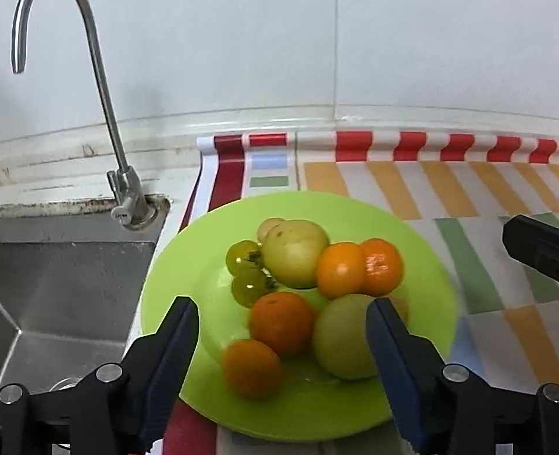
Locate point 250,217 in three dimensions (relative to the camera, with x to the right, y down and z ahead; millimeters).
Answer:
(-25, -9, 312)

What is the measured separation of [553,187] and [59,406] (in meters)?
0.509

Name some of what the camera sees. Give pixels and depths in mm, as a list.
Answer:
- lime green plate [426, 300]: 234 mm
- striped mat [489, 259]: 279 mm

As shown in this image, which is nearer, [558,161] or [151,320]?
[151,320]

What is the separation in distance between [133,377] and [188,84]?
1.173 feet

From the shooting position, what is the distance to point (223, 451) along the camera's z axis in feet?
0.566

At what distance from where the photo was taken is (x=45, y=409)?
0.209ft

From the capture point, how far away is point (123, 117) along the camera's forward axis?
1.275 ft

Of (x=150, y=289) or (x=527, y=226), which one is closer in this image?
(x=527, y=226)

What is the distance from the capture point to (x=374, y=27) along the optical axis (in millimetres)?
328

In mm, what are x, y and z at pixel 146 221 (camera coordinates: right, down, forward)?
(-140, -6, 361)

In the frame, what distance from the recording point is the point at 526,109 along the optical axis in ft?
1.250

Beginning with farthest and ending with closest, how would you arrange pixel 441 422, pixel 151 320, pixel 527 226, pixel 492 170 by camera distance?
pixel 492 170 > pixel 151 320 > pixel 527 226 > pixel 441 422

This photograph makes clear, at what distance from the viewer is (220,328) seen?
234mm

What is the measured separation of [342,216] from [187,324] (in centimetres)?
22.5

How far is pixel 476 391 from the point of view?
66 millimetres

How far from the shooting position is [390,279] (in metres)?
0.234

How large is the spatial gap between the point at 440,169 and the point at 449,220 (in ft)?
0.316
